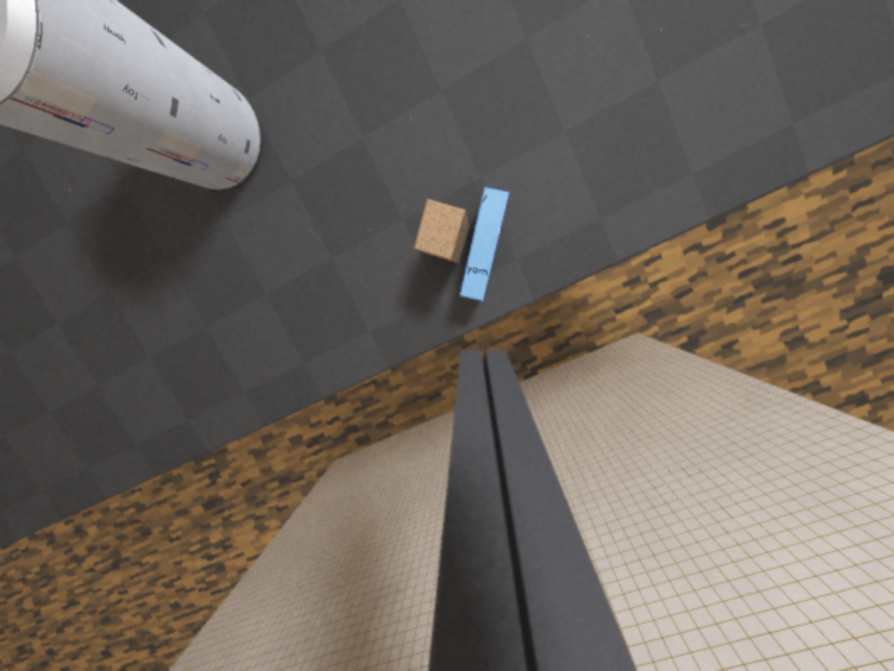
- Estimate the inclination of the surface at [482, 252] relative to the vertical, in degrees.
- ~90 deg
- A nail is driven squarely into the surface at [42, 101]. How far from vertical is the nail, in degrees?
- ~90 deg
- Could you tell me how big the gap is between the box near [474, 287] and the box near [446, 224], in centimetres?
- ~0.6 cm
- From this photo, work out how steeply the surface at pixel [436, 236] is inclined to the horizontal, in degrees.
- ~0 deg
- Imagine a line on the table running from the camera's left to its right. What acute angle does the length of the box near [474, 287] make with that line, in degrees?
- ~77 deg
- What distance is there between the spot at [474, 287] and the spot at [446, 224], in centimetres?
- ~4.3 cm
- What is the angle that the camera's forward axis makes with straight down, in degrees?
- ~12 deg
